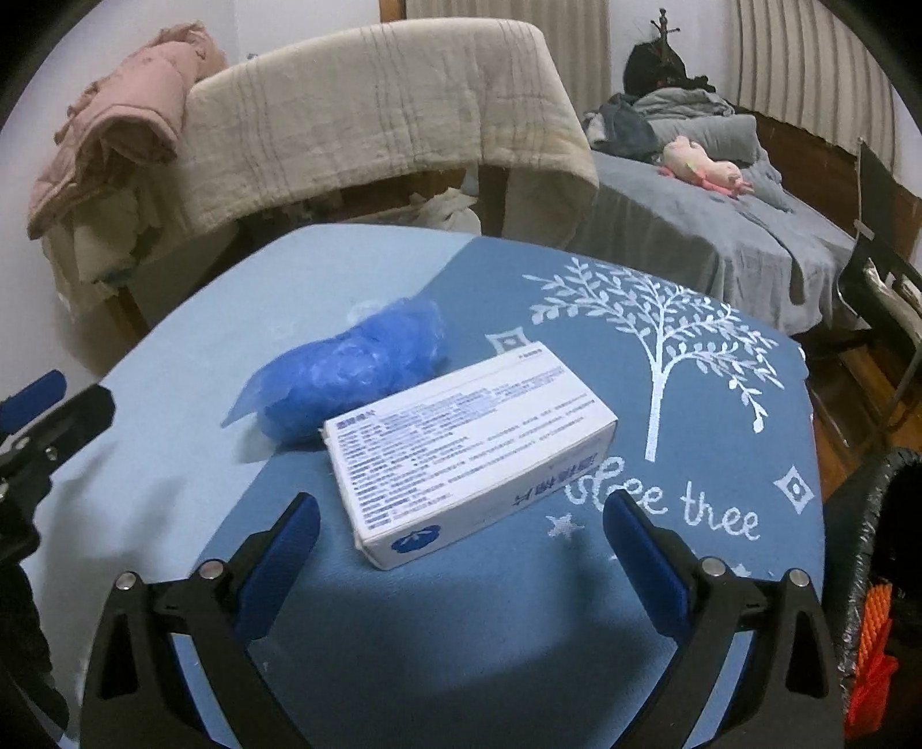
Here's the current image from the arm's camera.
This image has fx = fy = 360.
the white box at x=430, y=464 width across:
60 mm
